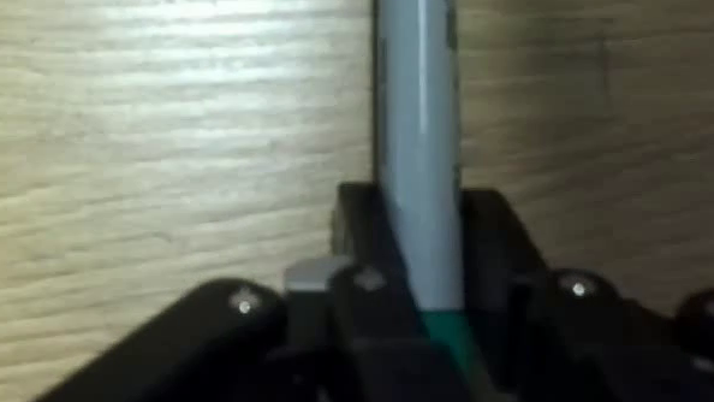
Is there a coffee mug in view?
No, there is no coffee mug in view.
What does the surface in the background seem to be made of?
Wood or wood-look laminate
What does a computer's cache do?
It keeps frequently used data close at hand so it can be reached more quickly.
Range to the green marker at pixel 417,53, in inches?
6.2 inches
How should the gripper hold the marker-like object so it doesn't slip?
Grip it firmly but gently around its barrel, keeping it lined up between the fingers.
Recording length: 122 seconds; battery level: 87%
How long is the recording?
122 seconds
